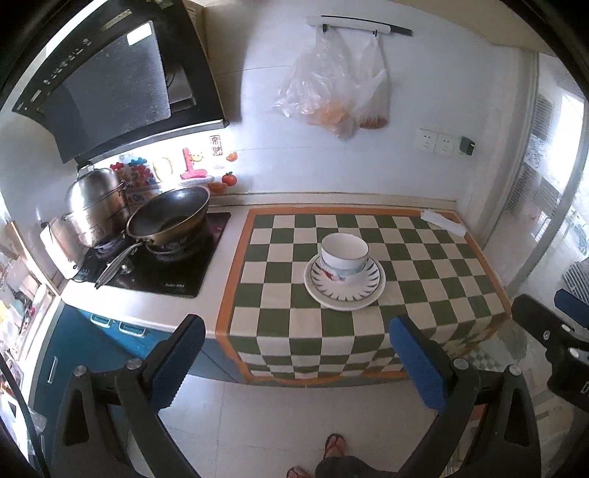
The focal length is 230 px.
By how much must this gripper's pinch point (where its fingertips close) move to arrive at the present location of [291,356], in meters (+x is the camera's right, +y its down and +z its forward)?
(-0.015, 0.238, 0.402)

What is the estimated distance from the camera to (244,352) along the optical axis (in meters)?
0.534

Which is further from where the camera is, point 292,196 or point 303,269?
point 292,196

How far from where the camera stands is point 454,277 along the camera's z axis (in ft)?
1.917

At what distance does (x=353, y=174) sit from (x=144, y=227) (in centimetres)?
79.0

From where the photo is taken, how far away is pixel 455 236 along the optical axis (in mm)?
727

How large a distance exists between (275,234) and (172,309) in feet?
1.357

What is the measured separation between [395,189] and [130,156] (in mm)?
1148

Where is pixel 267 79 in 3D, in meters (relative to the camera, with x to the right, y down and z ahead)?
(-0.094, -0.544, 0.565)

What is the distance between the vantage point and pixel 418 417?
0.843 metres

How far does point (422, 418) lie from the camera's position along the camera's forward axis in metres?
0.834

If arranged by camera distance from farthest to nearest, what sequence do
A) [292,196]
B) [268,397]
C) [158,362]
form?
[268,397] → [292,196] → [158,362]

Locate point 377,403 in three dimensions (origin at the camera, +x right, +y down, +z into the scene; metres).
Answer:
(0.435, 0.827, 0.947)

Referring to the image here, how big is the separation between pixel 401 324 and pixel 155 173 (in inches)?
40.89

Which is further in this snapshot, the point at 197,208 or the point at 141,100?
the point at 197,208

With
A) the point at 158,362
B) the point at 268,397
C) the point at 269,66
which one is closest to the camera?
the point at 158,362

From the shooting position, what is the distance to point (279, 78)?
56.6cm

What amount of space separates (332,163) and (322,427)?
1229 millimetres

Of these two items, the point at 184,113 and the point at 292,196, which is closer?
the point at 184,113

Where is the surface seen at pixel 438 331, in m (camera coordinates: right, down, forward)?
(0.372, 0.216, 0.478)

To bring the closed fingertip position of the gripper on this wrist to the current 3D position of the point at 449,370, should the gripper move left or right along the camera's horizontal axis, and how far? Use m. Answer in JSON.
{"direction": "right", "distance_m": 0.058}

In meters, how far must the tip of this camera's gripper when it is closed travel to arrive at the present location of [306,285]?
0.424

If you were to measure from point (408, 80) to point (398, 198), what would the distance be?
486 millimetres

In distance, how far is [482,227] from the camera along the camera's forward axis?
2.412 ft

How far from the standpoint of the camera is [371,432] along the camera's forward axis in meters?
0.832

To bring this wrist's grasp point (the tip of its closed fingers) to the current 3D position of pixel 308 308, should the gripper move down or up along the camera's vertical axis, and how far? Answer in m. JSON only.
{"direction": "down", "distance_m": 0.112}

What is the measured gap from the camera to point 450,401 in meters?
0.048
